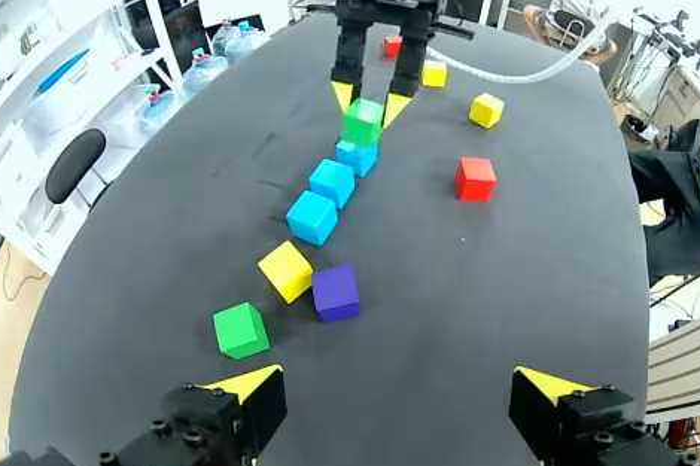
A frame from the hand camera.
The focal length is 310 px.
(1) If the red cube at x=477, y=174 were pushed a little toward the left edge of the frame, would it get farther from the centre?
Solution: No.
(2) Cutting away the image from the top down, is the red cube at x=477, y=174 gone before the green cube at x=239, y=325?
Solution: Yes.
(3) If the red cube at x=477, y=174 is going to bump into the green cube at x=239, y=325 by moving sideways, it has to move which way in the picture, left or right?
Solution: Left.
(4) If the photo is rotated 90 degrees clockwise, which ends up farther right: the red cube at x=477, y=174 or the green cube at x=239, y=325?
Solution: The red cube.
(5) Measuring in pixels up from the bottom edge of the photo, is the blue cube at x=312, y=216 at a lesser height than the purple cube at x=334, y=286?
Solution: No.
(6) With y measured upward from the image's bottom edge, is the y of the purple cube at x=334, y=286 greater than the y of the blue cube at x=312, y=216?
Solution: No.
